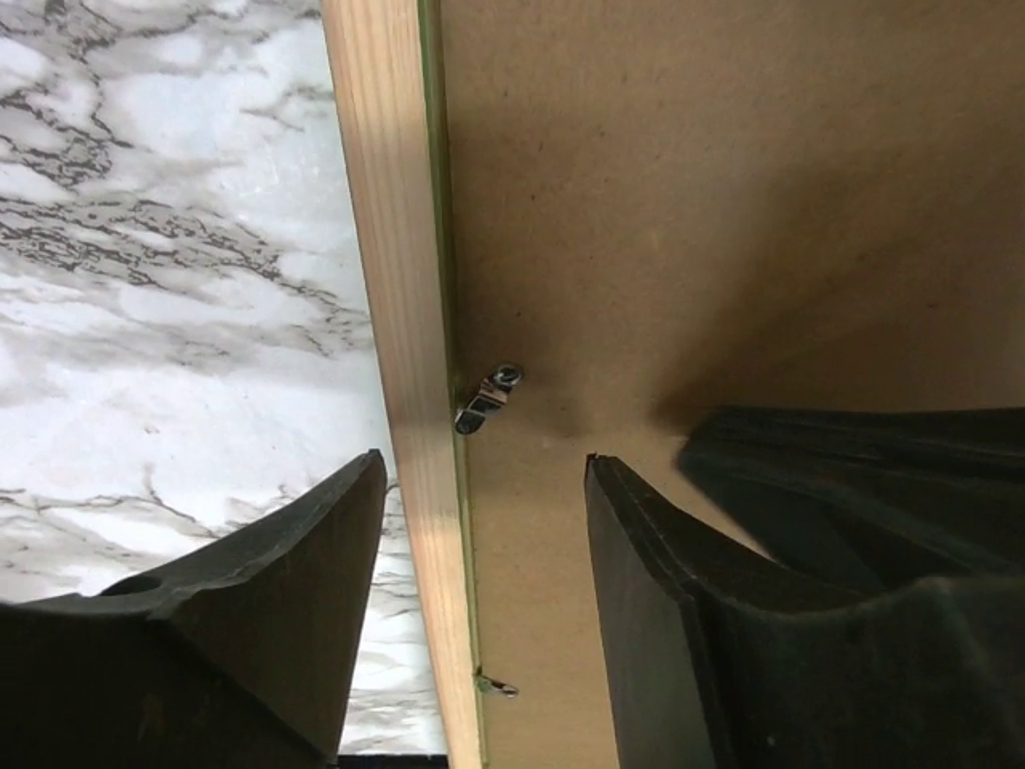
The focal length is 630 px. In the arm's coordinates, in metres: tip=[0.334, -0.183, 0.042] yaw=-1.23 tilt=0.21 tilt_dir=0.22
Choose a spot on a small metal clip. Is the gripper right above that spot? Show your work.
Small metal clip: at (492, 393)
Where the gripper would land: (490, 430)
Offset right in the picture ~ 0.001 m
Offset up in the picture ~ 0.014 m
Picture right, in the arm's axes = (cos(yaw), sin(yaw)) = (cos(-1.23), sin(-1.23)) = (0.334, -0.942)
Picture up, in the arm's axes = (-sin(yaw), cos(yaw)) = (0.942, 0.334)
Move = offset right * picture right + offset up * picture up = 0.001 * (0.334, -0.942) + 0.014 * (0.942, 0.334) = (0.014, 0.004) m
Target = tip + move = (0.334, -0.183) + (0.014, 0.004) = (0.348, -0.179) m
Distance to move = sqrt(0.014**2 + 0.004**2) = 0.015 m
Lined up (within 0.02 m)? 0.015 < 0.02, so yes
